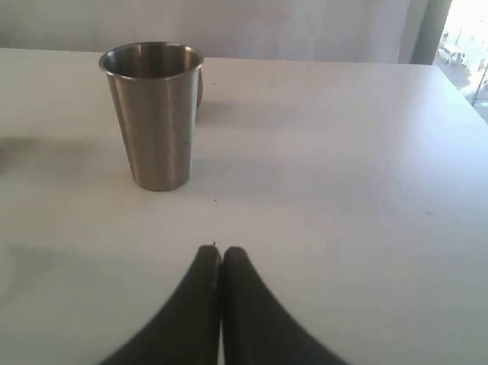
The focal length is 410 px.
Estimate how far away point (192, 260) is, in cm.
33.2
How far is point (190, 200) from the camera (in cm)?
39.6
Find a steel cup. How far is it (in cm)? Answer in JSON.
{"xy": [152, 111], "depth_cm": 34.1}
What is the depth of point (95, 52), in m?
0.748
